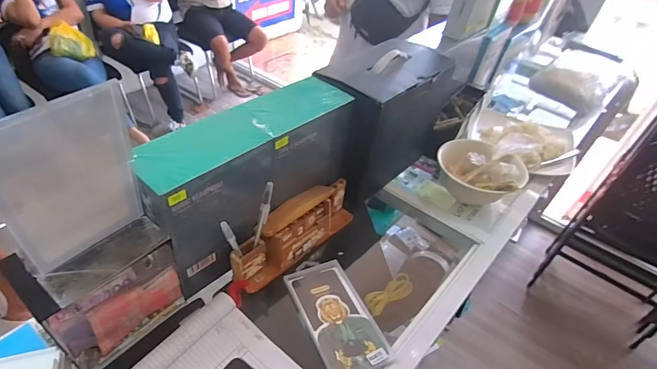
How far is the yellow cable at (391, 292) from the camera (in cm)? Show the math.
Edges: (368, 308), (410, 280)
Physical size ≈ 10.8 cm
Apparent size = sqrt((410 - 368)^2 + (308 - 280)^2) = 50 px
Focal length ≈ 380 px
Distance from the camera = focal length * physical size / apparent size = 380 * 10.8 / 50 = 82.1 cm
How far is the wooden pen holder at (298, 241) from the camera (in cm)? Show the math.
Edges: (227, 288), (344, 194)
Physical size ≈ 23.0 cm
Apparent size = sqrt((344 - 227)^2 + (288 - 194)^2) = 150 px
Distance from the camera = focal length * physical size / apparent size = 380 * 23.0 / 150 = 58.3 cm
